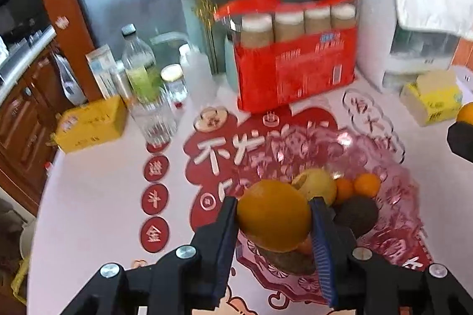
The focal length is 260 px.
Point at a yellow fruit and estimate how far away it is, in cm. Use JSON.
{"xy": [272, 212], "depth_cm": 10.4}
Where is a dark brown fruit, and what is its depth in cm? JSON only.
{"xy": [358, 214], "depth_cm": 32.5}
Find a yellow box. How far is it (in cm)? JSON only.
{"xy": [93, 123], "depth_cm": 47.6}
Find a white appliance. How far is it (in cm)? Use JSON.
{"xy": [413, 16], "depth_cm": 39.5}
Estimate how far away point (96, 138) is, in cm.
48.5
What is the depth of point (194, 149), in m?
0.481
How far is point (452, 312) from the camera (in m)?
0.047
